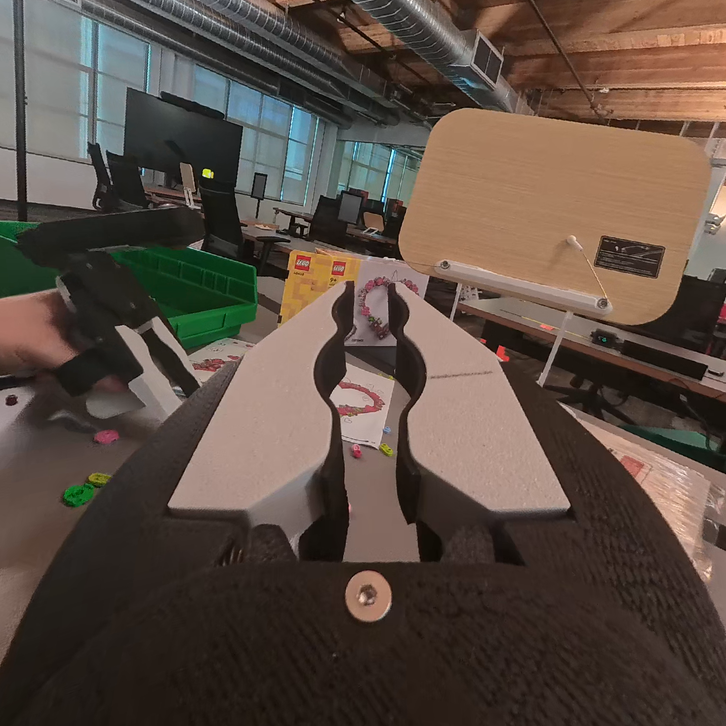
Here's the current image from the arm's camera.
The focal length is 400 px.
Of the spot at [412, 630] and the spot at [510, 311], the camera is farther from the spot at [510, 311].
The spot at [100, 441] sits 12.6 inches from the camera.
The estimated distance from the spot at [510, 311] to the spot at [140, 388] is 73.1 inches.
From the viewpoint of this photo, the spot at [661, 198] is 17.6 inches away.
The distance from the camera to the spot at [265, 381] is 3.6 inches.
